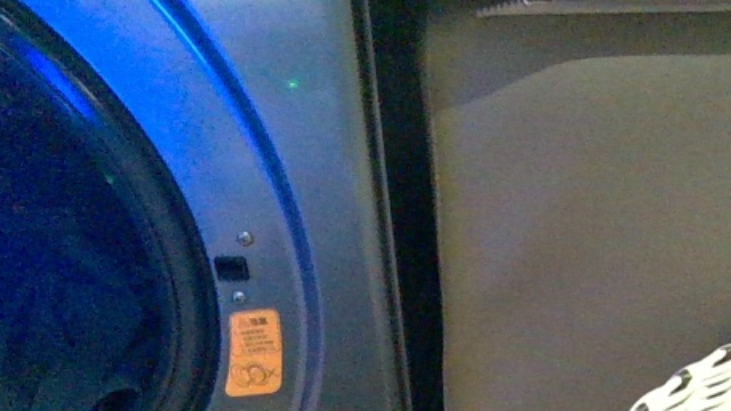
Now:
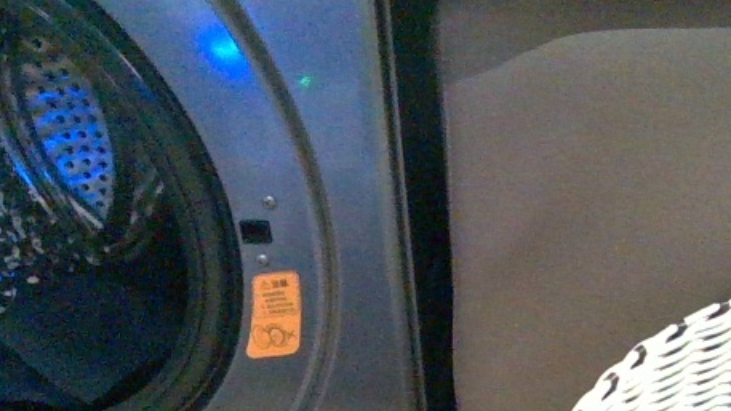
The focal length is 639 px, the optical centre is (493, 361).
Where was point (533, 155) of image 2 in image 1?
[527, 188]
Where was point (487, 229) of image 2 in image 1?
[478, 263]
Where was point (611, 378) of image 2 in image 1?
out of view
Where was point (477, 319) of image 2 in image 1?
[469, 354]
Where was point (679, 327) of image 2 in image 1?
[682, 378]
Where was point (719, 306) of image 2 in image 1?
[724, 352]
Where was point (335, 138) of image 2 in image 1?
[314, 172]
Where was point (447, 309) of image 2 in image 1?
[437, 341]
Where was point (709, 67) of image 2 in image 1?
[716, 97]
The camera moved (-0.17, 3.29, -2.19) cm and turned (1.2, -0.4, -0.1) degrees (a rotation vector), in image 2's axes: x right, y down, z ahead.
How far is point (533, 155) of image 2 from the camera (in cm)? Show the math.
Match in image 1: (527, 188)
Lens distortion: small
Corrected for the turn = (527, 188) rotated by (-1.2, 0.4, 0.1) degrees = (532, 202)
Parallax in y = 202 - 155 = 47 px
Pixels from centre = 202 - 361 = -159 px
Depth = (focal length * move down - pixels from centre * move ahead) / parallax = (639 * 3.29 - (-159) * (-2.19)) / 47 = (2102.31 - 348.21) / 47 = 1754.1 / 47 = 37.3 cm
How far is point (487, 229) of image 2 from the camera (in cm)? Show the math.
Match in image 1: (478, 263)
Lens distortion: small
Corrected for the turn = (478, 263) rotated by (-1.2, 0.4, 0.1) degrees = (483, 277)
Parallax in y = 277 - 229 = 48 px
Pixels from centre = 277 - 361 = -84 px
Depth = (focal length * move down - pixels from centre * move ahead) / parallax = (639 * 3.29 - (-84) * (-2.19)) / 48 = (2102.31 - 183.96) / 48 = 1918.35 / 48 = 40.0 cm
